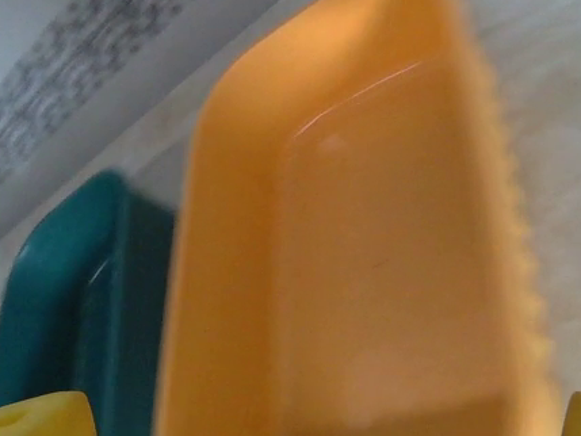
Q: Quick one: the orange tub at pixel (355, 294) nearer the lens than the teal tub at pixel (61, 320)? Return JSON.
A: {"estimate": true}
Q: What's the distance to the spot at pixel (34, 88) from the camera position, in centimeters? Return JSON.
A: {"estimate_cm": 52.7}
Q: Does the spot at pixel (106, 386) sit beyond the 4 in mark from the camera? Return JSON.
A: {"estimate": true}
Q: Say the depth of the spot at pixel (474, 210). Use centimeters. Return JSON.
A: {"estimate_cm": 23.2}
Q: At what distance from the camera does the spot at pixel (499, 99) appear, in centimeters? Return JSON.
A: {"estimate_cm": 25.0}
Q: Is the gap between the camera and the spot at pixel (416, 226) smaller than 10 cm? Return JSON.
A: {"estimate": false}
